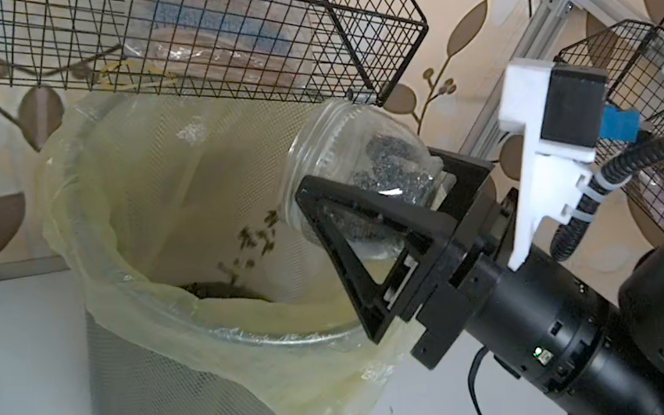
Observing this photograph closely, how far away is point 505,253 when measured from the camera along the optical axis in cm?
24.0

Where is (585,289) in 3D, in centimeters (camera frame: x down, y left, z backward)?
(3.8, -12.8, -25.1)

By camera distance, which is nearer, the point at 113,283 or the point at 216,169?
the point at 113,283

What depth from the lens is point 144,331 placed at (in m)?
0.31

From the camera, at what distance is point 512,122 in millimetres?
228

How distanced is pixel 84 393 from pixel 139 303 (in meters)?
0.30

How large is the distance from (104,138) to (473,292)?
0.27m

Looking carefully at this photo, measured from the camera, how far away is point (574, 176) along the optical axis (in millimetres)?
229

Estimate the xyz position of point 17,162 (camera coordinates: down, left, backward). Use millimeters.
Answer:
(-44, 299, -550)

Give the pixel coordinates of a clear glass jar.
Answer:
[358,171]

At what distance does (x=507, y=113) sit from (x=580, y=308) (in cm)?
9.6

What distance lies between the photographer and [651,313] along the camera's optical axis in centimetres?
22.5

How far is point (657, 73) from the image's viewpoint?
22.07 inches

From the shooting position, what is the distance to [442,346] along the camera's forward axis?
248mm

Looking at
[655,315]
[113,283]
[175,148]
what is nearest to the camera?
[655,315]

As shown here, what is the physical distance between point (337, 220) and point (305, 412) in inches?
6.59

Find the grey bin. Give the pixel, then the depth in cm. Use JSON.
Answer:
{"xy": [170, 408], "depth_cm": 40.8}

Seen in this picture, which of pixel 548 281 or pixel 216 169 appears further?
pixel 216 169

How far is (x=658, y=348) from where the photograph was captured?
225 mm
